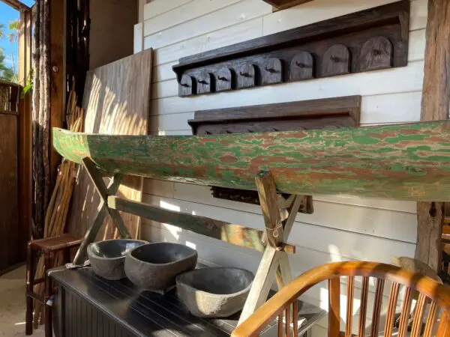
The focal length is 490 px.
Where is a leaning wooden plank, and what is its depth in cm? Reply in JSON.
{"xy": [112, 117], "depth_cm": 403.0}
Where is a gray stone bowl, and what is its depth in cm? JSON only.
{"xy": [214, 290], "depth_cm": 287.0}
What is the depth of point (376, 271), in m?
2.122
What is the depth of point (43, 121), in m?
4.365
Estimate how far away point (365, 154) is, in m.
2.011
